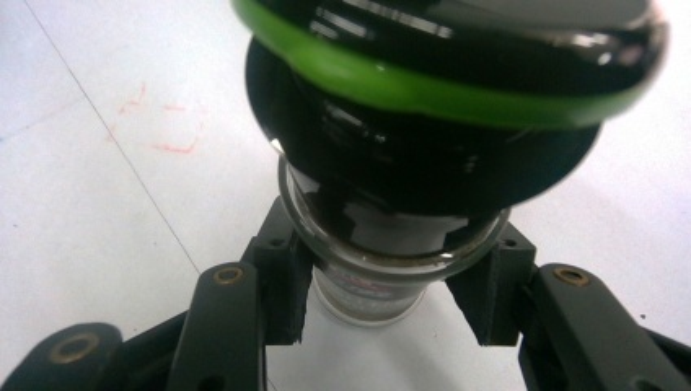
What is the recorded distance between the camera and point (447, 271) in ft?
0.21

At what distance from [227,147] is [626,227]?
0.17 m

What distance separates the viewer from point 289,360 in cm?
12.2

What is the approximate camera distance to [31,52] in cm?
18.8

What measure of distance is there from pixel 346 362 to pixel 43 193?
0.480 feet

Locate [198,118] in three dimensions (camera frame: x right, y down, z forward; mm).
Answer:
(-70, -37, 167)

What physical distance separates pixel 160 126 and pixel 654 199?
0.22 meters

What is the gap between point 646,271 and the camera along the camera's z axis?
13.3 cm

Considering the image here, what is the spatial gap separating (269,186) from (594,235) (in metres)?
0.13

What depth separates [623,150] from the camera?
6.14 inches

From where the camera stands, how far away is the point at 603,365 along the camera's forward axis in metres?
0.05

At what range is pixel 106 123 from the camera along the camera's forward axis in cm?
16.7

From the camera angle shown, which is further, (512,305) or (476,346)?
(476,346)

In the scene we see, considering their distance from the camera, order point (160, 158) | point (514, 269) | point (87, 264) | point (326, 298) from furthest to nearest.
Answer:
point (160, 158), point (87, 264), point (326, 298), point (514, 269)

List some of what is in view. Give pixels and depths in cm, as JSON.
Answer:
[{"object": "jar", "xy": [375, 276], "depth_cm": 6.5}]

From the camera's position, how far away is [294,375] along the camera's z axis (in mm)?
120

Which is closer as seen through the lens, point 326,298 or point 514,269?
point 514,269

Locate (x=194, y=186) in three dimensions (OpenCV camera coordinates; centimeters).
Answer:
(-6.4, -0.4, 15.2)
